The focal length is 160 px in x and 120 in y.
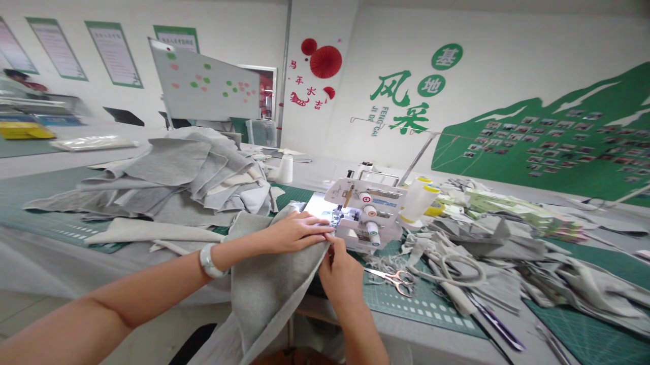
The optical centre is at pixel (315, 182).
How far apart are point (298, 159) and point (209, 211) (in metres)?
0.760

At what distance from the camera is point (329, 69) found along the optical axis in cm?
219.1

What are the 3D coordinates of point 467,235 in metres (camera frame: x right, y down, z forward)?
(0.452, 0.211, 0.469)

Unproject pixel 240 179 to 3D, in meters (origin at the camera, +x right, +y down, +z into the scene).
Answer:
(-0.252, -0.008, 0.524)

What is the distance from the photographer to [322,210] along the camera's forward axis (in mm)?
414

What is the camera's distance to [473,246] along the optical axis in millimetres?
447

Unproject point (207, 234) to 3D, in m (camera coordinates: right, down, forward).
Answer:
(-0.271, 0.172, 0.390)

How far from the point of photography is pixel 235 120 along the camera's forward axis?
2.666 meters

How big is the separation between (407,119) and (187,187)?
3387 millimetres

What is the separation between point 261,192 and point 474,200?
0.963m

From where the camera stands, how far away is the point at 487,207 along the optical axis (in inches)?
27.21

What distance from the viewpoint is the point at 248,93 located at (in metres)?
2.585

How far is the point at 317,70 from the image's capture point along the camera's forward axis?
2.188m

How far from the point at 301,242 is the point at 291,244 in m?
0.021

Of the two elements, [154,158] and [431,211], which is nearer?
[154,158]

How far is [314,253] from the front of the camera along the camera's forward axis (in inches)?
11.56

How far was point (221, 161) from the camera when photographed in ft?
1.589

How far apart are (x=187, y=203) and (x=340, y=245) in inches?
18.50

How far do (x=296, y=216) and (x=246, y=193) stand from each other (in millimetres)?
270
